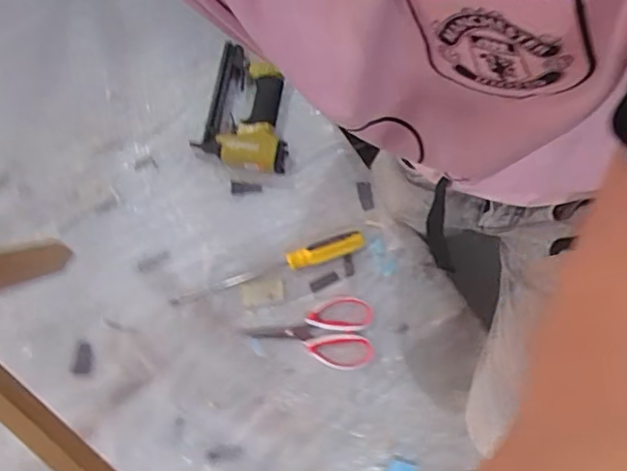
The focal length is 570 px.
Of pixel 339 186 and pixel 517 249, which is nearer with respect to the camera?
pixel 517 249

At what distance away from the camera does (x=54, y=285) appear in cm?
81.5

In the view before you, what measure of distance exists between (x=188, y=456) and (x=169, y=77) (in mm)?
554

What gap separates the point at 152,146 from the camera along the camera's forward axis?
866mm

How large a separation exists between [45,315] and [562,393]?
0.755 metres

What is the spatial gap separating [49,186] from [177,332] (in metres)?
0.295

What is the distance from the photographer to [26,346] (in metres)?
0.788

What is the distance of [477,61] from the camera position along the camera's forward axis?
0.235 m

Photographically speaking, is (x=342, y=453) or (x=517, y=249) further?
(x=342, y=453)

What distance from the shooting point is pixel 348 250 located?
810mm

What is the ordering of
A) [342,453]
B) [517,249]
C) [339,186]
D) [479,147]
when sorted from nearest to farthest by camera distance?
[479,147] → [517,249] → [342,453] → [339,186]

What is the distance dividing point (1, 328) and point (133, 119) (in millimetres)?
354

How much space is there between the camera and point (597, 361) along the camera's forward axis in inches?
7.97

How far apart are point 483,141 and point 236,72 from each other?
2.136ft

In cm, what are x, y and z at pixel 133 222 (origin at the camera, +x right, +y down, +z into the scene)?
(-26.5, -1.9, 83.9)

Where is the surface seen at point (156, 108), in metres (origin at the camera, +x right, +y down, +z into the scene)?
(-0.241, -0.195, 0.877)

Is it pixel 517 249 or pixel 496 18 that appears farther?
pixel 517 249

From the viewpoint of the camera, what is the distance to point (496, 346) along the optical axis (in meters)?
0.639

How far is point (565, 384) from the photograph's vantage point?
0.710 ft

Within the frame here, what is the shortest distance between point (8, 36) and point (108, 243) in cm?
37.8

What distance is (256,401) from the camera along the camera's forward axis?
2.585ft

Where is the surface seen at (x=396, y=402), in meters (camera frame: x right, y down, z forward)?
(0.115, 0.230, 0.782)

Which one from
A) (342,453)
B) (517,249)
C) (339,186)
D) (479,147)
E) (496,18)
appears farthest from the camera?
(339,186)
